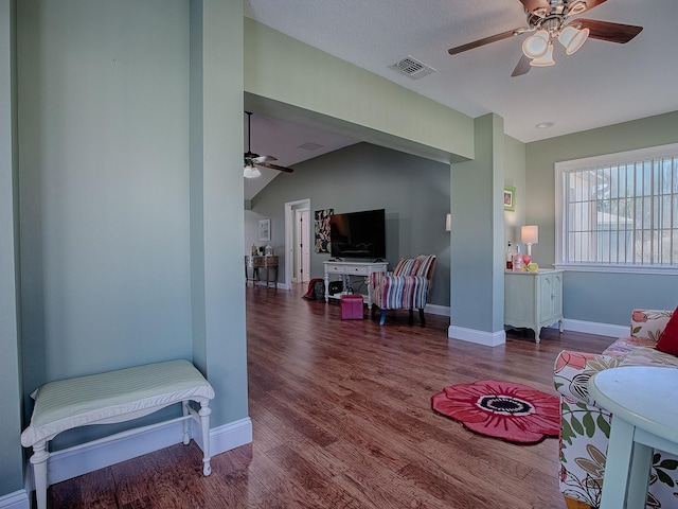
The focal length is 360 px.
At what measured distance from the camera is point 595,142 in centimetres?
433

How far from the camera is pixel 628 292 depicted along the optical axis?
4086 millimetres

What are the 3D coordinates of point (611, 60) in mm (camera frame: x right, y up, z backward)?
(2090, 1481, -2732)

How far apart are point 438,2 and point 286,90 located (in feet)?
3.42

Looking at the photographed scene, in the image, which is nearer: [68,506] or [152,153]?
[68,506]

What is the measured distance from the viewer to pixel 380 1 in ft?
6.86

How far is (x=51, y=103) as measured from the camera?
1604 millimetres

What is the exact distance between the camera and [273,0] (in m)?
2.07

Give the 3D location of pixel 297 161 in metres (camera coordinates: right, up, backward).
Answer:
(-0.96, 2.12, -8.16)

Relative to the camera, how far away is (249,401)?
8.22ft

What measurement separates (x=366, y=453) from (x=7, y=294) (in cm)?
172

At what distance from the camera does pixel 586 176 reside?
14.7 ft

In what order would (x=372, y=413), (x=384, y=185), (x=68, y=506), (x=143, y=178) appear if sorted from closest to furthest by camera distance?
(x=68, y=506)
(x=143, y=178)
(x=372, y=413)
(x=384, y=185)

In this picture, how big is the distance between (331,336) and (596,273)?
3320 mm

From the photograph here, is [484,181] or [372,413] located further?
[484,181]

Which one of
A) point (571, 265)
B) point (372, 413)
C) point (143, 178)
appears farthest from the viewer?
point (571, 265)

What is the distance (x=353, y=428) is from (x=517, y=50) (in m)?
2.83

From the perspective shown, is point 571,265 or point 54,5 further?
point 571,265

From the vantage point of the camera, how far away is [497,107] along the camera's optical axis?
12.1ft

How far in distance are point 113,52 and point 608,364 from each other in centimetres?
253

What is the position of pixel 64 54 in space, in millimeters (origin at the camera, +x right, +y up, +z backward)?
(-1259, 915, -1634)

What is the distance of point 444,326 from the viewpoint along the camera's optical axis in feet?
15.8

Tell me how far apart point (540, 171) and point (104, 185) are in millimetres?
4977
